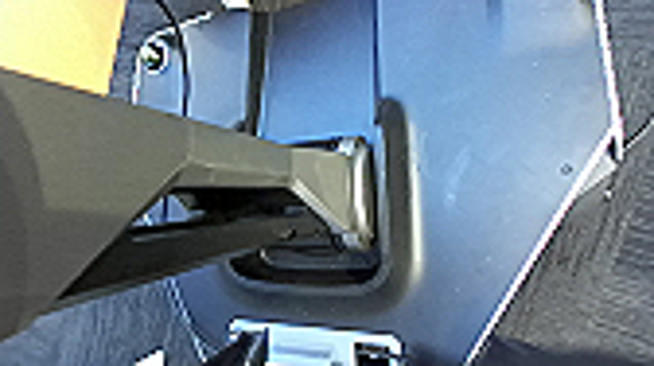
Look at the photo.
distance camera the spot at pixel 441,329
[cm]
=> 36.2
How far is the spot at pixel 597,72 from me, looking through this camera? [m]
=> 0.331
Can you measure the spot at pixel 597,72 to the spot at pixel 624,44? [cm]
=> 31.5
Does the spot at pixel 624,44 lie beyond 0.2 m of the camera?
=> Yes
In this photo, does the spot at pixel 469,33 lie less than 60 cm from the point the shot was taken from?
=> Yes
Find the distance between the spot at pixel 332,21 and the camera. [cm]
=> 47.0
